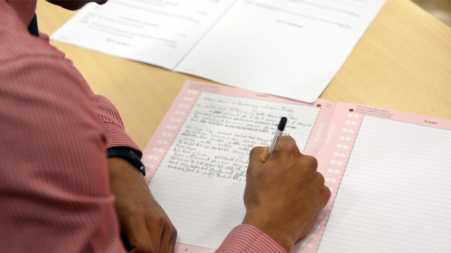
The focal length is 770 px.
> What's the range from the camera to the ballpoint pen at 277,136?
~91 cm
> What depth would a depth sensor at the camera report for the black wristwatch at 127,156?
~98 cm
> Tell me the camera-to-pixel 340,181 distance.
~95 cm
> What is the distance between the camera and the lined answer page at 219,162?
~101 cm
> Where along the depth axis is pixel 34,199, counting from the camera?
~70 cm
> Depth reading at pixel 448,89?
~105 cm
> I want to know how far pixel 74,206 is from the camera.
~71 cm
